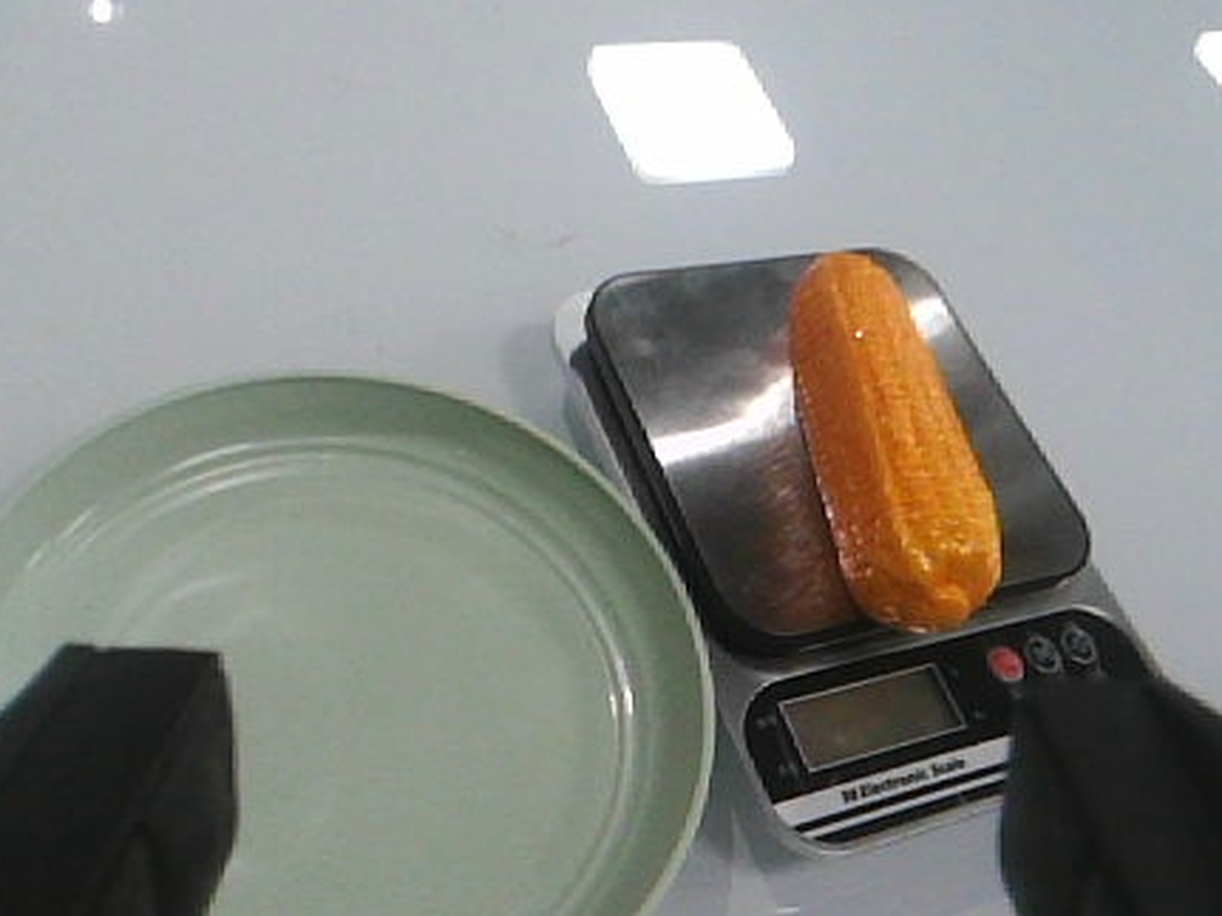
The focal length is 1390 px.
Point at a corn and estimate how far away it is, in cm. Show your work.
Pixel: (908, 497)
Edge pixels: (811, 462), (959, 421)
Apparent size = √((959 − 811)² + (462 − 421)²) = 154 px
True size ≈ 4.4 cm
Depth = focal length × true size ÷ apparent size = 1390 × 4.4 ÷ 154 = 39.7 cm
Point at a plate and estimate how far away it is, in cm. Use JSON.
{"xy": [460, 645], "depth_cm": 39.3}
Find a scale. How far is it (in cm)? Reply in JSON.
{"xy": [871, 730], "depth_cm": 39.5}
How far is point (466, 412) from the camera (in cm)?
41.8
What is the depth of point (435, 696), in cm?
38.2
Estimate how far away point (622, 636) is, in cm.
40.0
